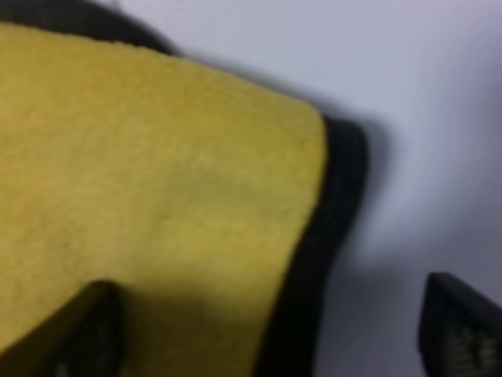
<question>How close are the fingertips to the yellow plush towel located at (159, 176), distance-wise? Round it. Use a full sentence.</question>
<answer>From the end effector fingertips to the yellow plush towel it is 5cm.</answer>
